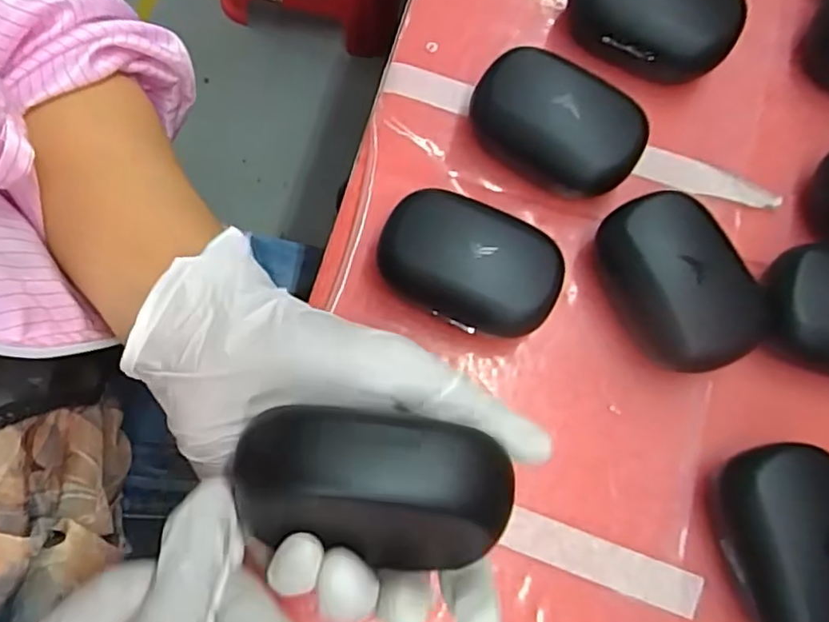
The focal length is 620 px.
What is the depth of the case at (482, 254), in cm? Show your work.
Edges: (383, 226), (555, 304)
Actual size: about 9.0 cm
Size in pixels = sqrt((555 - 383)^2 + (304 - 226)^2) = 189 px
Depth = focal length * actual size / size in pixels = 620 * 9.0 / 189 = 29.5 cm
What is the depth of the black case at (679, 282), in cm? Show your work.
Edges: (623, 204), (732, 362)
Actual size: about 9.2 cm
Size in pixels = sqrt((732 - 623)^2 + (362 - 204)^2) = 192 px
Depth = focal length * actual size / size in pixels = 620 * 9.2 / 192 = 29.7 cm
